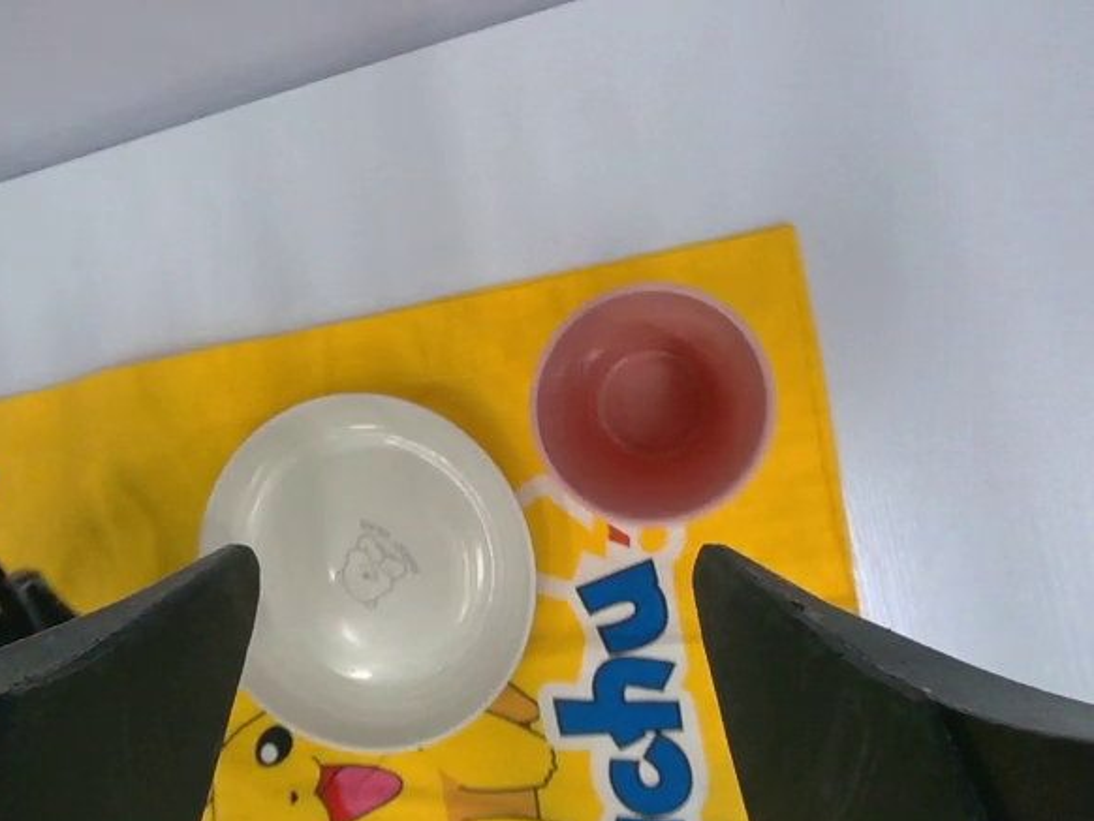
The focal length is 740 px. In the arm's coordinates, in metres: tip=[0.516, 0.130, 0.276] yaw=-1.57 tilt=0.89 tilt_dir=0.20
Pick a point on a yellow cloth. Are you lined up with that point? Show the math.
Yellow cloth: pixel (106, 461)
Going straight down, the gripper lands at: (591, 493)
Gap right in the picture ~ -0.306 m
Gap up in the picture ~ 0.012 m
Picture right, in the arm's axes = (cos(yaw), sin(yaw)) = (cos(-1.57), sin(-1.57)) = (0.001, -1.000)
Picture up, in the arm's axes = (-sin(yaw), cos(yaw)) = (1.000, 0.001)
Move = gap right * picture right + gap up * picture up = -0.306 * (0.001, -1.000) + 0.012 * (1.000, 0.001) = (0.012, 0.306) m
Goal = tip + move = (0.516, 0.130) + (0.012, 0.306) = (0.528, 0.436) m
Length of the move = sqrt(0.012**2 + 0.306**2) = 0.306 m
Lined up (within 0.02 m)? 0.306 >= 0.02, so no
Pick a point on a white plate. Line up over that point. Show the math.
White plate: pixel (386, 530)
Going straight down, the gripper lands at: (591, 493)
Gap right in the picture ~ -0.117 m
Gap up in the picture ~ -0.025 m
Picture right, in the arm's axes = (cos(yaw), sin(yaw)) = (cos(-1.57), sin(-1.57)) = (0.001, -1.000)
Picture up, in the arm's axes = (-sin(yaw), cos(yaw)) = (1.000, 0.001)
Move = gap right * picture right + gap up * picture up = -0.117 * (0.001, -1.000) + (-0.025) * (1.000, 0.001) = (-0.025, 0.117) m
Goal = tip + move = (0.516, 0.130) + (-0.025, 0.117) = (0.491, 0.247) m
Length of the move = sqrt((-0.025)**2 + 0.117**2) = 0.120 m
Lined up already (within 0.02 m)? 0.120 >= 0.02, so no
